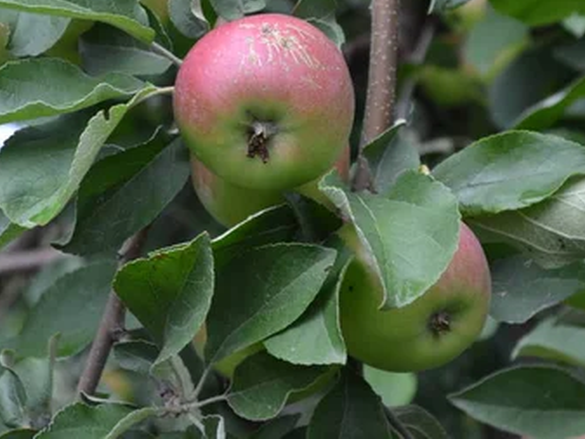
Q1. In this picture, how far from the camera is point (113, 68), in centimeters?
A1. 78cm

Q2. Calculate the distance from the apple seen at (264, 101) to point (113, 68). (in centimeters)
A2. 9cm

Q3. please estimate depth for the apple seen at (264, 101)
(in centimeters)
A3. 71cm

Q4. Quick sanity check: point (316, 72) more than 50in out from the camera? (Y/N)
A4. N

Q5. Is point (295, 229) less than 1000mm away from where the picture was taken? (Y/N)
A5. Y

